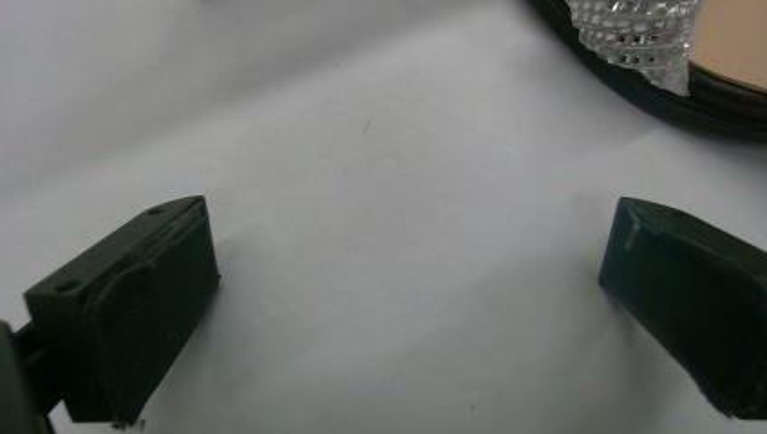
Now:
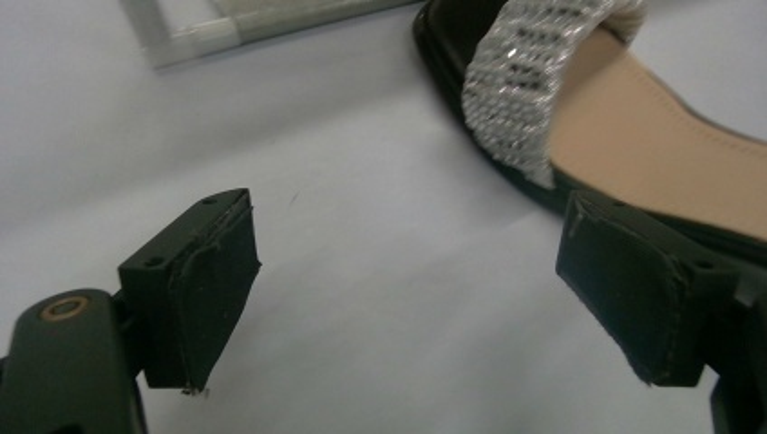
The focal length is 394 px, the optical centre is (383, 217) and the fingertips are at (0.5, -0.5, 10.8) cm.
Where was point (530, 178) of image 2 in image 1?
[659, 81]
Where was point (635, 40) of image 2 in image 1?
out of view
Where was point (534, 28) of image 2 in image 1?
out of view
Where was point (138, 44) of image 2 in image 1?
out of view
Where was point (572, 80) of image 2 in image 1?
out of view
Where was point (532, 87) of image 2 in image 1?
out of view
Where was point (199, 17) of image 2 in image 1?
out of view
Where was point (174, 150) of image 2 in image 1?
[227, 83]
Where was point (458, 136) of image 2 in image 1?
[553, 45]
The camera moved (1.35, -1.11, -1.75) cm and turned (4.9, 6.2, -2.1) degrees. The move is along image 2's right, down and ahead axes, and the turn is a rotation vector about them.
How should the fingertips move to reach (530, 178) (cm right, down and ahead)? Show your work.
Same point in image 1: (659, 81)
Lens distortion: small
With the camera's turn undone = (659, 81) rotated by (-4.9, -6.2, 2.1) degrees = (598, 134)
Shift in x = 598 - 530 = 68 px
Pixels from centre = 598 - 383 = 215 px
Depth = (focal length × move right - pixels from centre × move ahead) / shift = (394 × 1.35 - 215 × (-1.75)) / 68 = (531.9 - (-376.25)) / 68 = 908.15 / 68 = 13.4 cm
Right of the camera = (x - centre x) × depth / focal length = (530 - 383) × 13.4 / 394 = 5.0 cm
Down from the camera = (y - centre y) × depth / focal length = (178 - 217) × 13.4 / 394 = -1.3 cm
Offset = (right, down, depth) - fingertips = (5.0, -1.3, 13.4) - (0.5, -0.5, 10.8) = (4.5, -0.8, 2.6) cm
Between the fingers? no
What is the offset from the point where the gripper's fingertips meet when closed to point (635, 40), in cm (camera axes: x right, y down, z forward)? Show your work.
Same point in image 1: out of view, so can't triangulate
Depth ≈ 19.7 cm
Right of the camera ≈ 12.8 cm
Down from the camera ≈ -8.9 cm
Offset = (right, down, depth) - fingertips = (12.8, -8.9, 19.7) - (0.5, -0.5, 10.8) = (12.3, -8.4, 8.9) cm
Between the fingers? no
